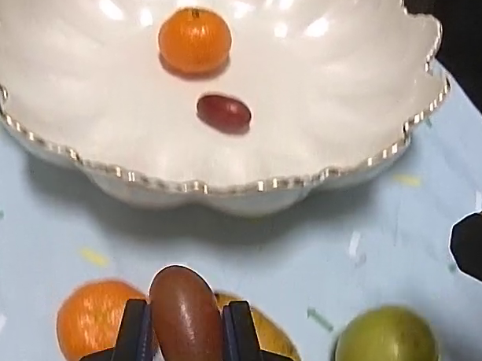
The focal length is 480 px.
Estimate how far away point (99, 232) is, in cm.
25.6
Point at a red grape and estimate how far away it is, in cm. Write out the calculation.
Location: (224, 112)
Endpoints: (196, 108), (250, 120)
Size in pixels = √((250 − 196)² + (120 − 108)²) = 55 px
Physical size ≈ 3.2 cm
Depth = focal length × physical size ÷ size in pixels = 480 × 3.2 ÷ 55 = 27.9 cm
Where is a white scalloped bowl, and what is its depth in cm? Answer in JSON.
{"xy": [82, 68], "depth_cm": 31.5}
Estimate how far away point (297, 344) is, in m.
0.22
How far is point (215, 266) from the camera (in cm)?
24.5
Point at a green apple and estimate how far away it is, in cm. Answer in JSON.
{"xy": [385, 355], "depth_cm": 18.1}
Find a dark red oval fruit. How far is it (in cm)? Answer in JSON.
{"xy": [186, 323], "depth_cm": 11.3}
